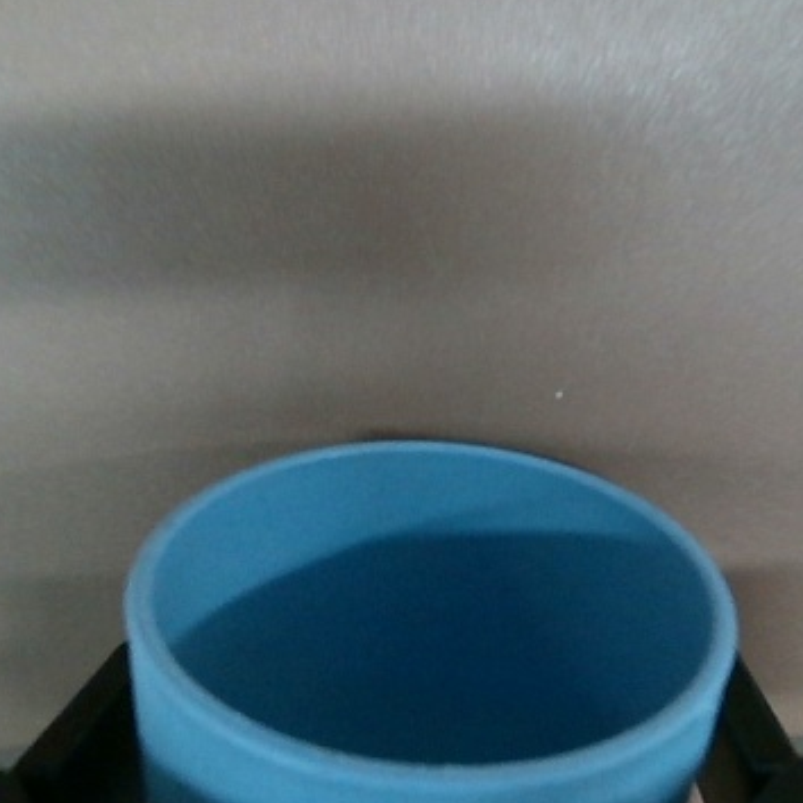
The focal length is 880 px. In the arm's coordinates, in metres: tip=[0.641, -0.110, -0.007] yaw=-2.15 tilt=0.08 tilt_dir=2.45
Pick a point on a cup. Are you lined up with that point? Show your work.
Cup: pixel (432, 681)
Where the gripper would land: (428, 654)
Error right in the picture ≈ 0.001 m
Error up in the picture ≈ -0.002 m
Picture right, in the arm's axes = (cos(yaw), sin(yaw)) = (cos(-2.15), sin(-2.15)) = (-0.547, -0.837)
Picture up, in the arm's axes = (-sin(yaw), cos(yaw)) = (0.837, -0.547)
Move = error right * picture right + error up * picture up = 0.001 * (-0.547, -0.837) + (-0.002) * (0.837, -0.547) = (-0.002, 0.000) m
New position = tip + move = (0.641, -0.110) + (-0.002, 0.000) = (0.639, -0.110) m
Length of the move = sqrt((-0.002)^2 + 0.000^2) = 0.002 m
Lined up (within 0.02 m)? 0.002 < 0.02, so yes
